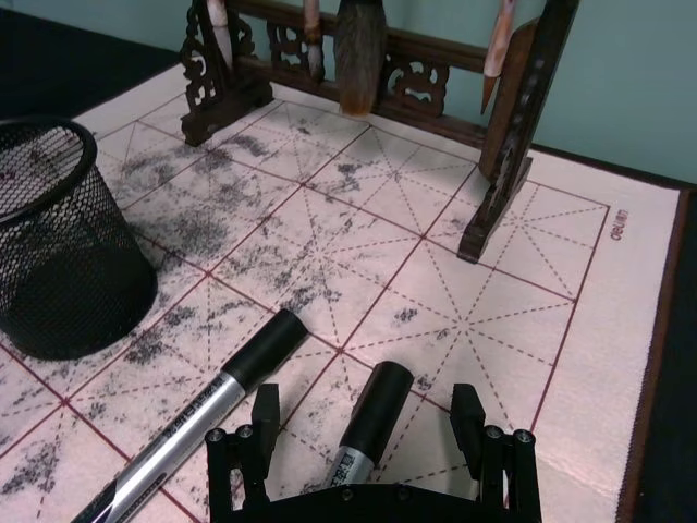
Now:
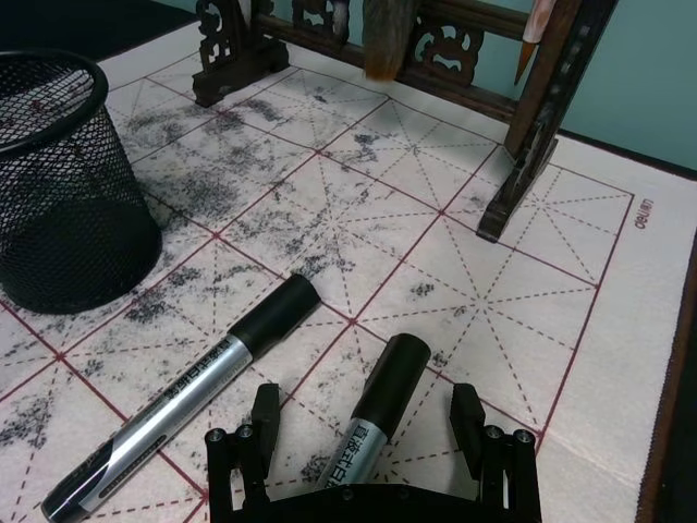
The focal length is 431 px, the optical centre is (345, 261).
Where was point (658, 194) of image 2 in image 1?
[632, 204]
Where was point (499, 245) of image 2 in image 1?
[479, 266]
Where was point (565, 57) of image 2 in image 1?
[524, 88]
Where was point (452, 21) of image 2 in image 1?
[419, 57]
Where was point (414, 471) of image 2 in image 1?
hidden
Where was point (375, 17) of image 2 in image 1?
[345, 60]
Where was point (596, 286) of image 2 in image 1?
[573, 300]
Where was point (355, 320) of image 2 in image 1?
[342, 349]
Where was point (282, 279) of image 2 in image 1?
[272, 313]
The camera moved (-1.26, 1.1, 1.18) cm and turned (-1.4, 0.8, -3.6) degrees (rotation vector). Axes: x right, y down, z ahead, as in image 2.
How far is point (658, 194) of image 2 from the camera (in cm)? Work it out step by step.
Same point in image 1: (632, 204)
Lens distortion: small
Corrected for the turn = (632, 204) rotated by (1.4, -0.8, 3.6) degrees = (628, 212)
Disparity in x = 628 - 658 = -30 px
Pixels from centre = 628 - 345 = 283 px
Depth = (focal length × move right - pixels from centre × move ahead) / disparity = (431 × (-1.26) - 283 × 1.18) / (-30) = (-543.06 - 333.94) / (-30) = -877 / (-30) = 29.2 cm
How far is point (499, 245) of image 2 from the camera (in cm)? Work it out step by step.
Same point in image 1: (479, 266)
Lens distortion: small
Corrected for the turn = (479, 266) rotated by (1.4, -0.8, 3.6) degrees = (472, 264)
Disparity in x = 472 - 499 = -27 px
Pixels from centre = 472 - 345 = 127 px
Depth = (focal length × move right - pixels from centre × move ahead) / disparity = (431 × (-1.26) - 127 × 1.18) / (-27) = (-543.06 - 149.86) / (-27) = -692.92 / (-27) = 25.7 cm
